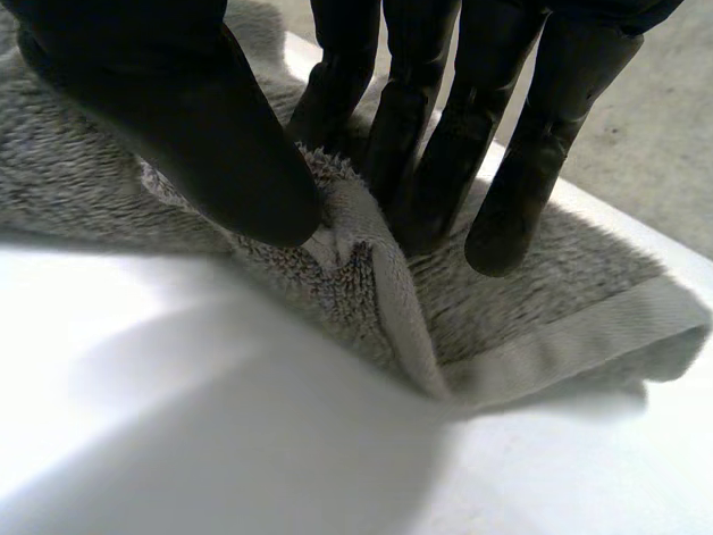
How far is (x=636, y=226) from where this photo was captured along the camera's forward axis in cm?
53.8

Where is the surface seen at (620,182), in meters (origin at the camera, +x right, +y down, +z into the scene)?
(0.329, -0.106, 0.554)

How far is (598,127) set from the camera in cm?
55.1

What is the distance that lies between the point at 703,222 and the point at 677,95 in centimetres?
14.9

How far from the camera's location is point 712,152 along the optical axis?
1.637 feet

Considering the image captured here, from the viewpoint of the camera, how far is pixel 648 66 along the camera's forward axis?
508 mm

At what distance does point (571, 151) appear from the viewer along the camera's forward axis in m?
0.573

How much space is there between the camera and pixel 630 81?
0.521 m

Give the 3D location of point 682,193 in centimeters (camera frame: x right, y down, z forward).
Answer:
(38.5, -8.7, 52.4)

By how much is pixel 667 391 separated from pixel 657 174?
0.306 metres

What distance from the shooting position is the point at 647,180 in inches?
21.19

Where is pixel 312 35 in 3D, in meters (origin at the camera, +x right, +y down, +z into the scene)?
(-0.071, -0.378, 0.722)

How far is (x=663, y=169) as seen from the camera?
52.7 centimetres

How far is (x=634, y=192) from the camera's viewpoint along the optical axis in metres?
0.550

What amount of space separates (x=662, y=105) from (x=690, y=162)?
7.5cm
